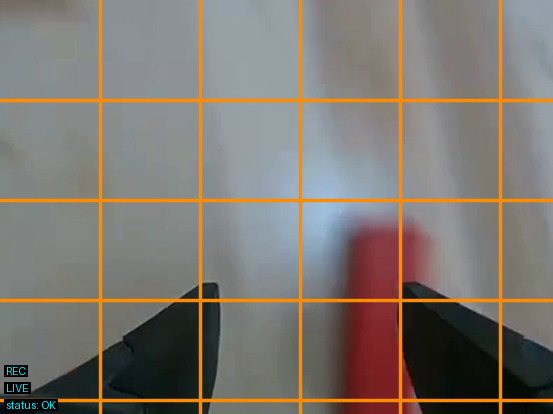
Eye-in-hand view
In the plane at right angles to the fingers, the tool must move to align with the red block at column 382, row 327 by 0.03 meters to the right and 0.03 meters down.
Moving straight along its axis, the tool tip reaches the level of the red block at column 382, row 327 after 0.03 meters.
